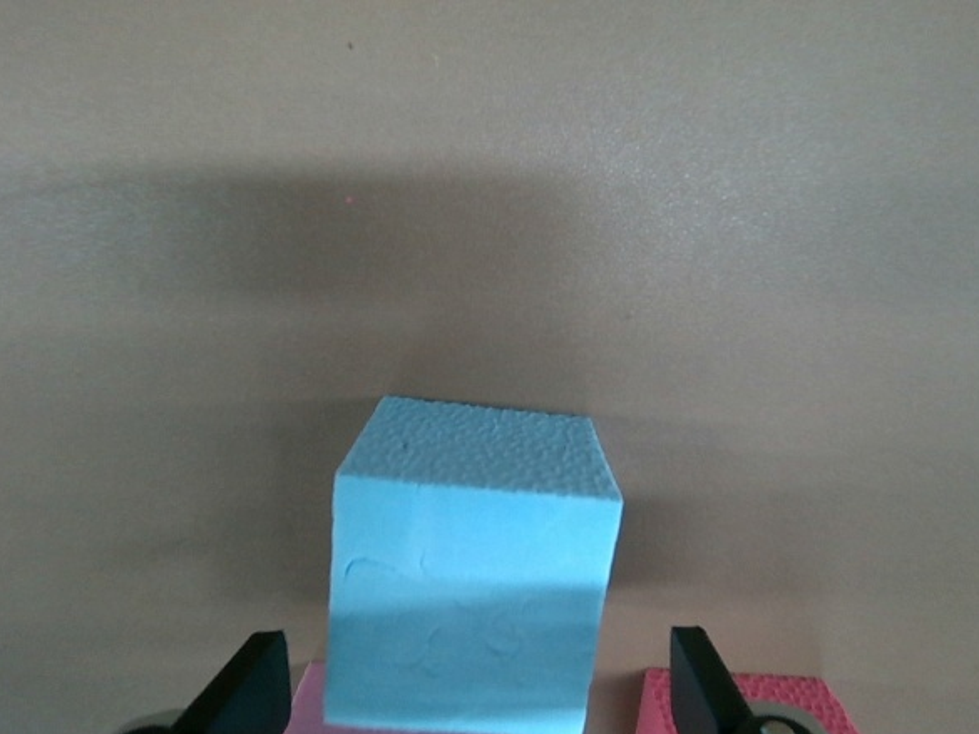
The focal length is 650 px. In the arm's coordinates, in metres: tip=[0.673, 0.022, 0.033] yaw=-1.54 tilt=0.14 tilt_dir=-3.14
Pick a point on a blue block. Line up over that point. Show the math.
Blue block: at (476, 514)
Spot straight below the gripper: (480, 639)
Offset right in the picture: about 0.001 m
Offset up in the picture: about 0.043 m
Picture right, in the arm's axes = (cos(yaw), sin(yaw)) = (cos(-1.54), sin(-1.54)) = (0.031, -1.000)
Picture up, in the arm's axes = (-sin(yaw), cos(yaw)) = (1.000, 0.031)
Move = offset right * picture right + offset up * picture up = 0.001 * (0.031, -1.000) + 0.043 * (1.000, 0.031) = (0.043, 0.000) m
Target = tip + move = (0.673, 0.022) + (0.043, 0.000) = (0.716, 0.022) m
Distance to move = sqrt(0.043^2 + 0.000^2) = 0.043 m
Lined up already (within 0.02 m)? 0.043 >= 0.02, so no
